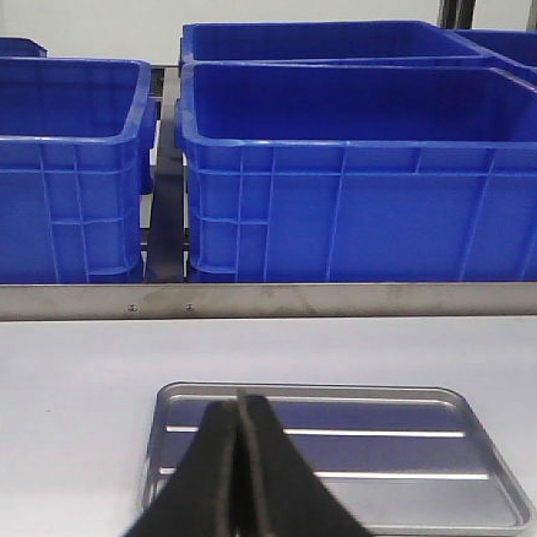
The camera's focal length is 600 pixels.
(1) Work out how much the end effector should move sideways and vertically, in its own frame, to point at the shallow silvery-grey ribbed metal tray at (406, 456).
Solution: Right: 0.118 metres, down: 0.187 metres.
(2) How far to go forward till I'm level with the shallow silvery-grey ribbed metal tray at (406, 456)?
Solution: 0.249 metres.
